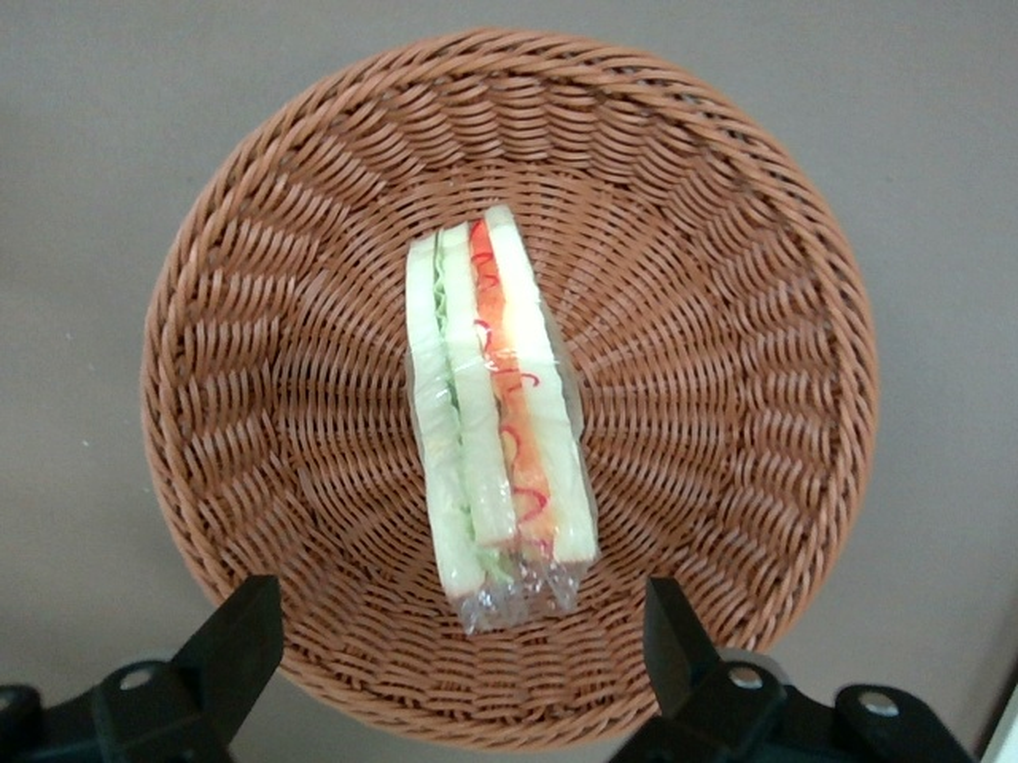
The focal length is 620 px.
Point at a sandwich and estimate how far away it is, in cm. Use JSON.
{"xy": [495, 420], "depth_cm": 19.5}
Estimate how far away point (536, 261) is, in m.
0.27
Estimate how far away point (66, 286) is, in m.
0.29
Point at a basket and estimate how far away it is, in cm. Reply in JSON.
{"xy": [272, 286], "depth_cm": 26.6}
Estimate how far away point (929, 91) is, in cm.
27.5
